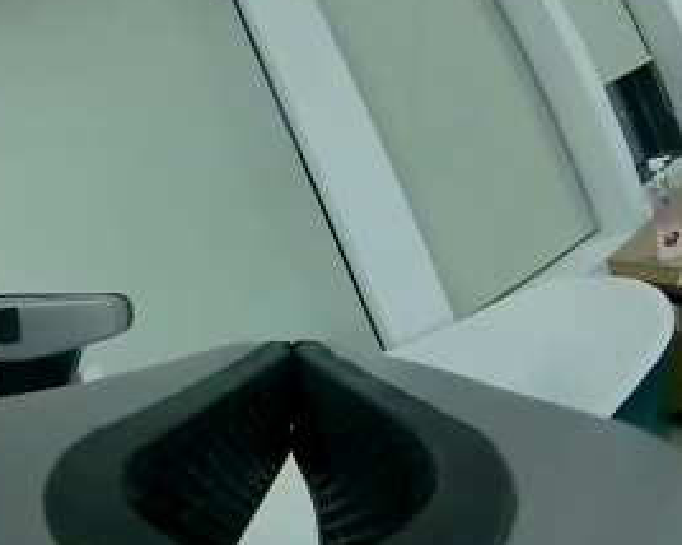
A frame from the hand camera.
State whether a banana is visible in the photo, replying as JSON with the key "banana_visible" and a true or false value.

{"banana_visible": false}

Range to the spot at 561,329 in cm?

119

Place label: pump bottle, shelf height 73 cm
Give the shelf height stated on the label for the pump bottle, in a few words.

73 cm

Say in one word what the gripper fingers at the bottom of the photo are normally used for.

Grasping

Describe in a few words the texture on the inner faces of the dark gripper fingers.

A grid of ridges

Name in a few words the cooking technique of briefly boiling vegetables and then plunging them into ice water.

Blanching

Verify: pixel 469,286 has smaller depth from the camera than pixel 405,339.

No

